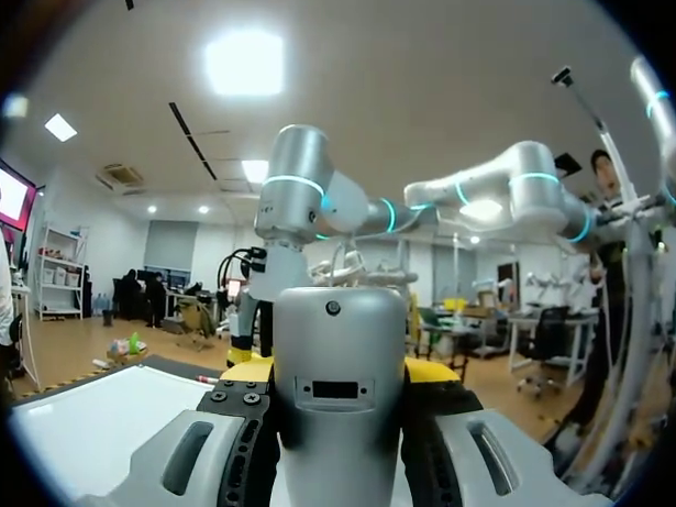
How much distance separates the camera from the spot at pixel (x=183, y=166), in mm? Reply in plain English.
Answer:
The estimated depth of the spot at pixel (x=183, y=166) from the camera is 2684 mm.
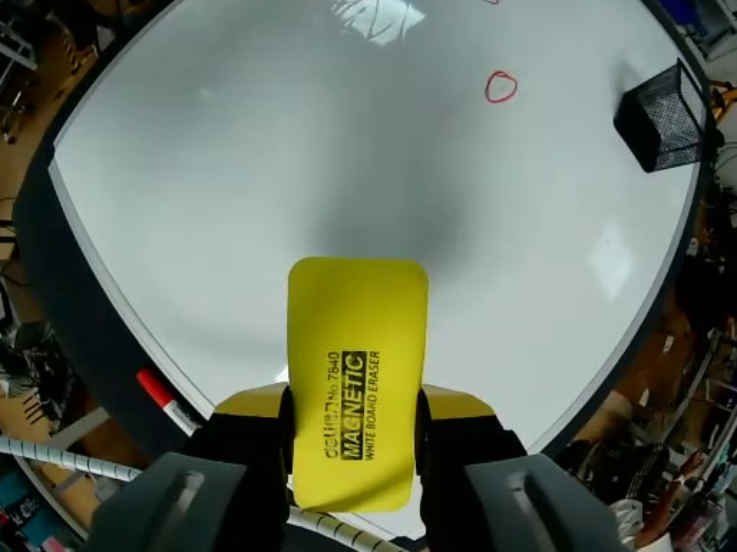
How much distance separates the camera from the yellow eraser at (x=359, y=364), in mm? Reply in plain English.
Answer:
The estimated depth of the yellow eraser at (x=359, y=364) from the camera is 95 mm.
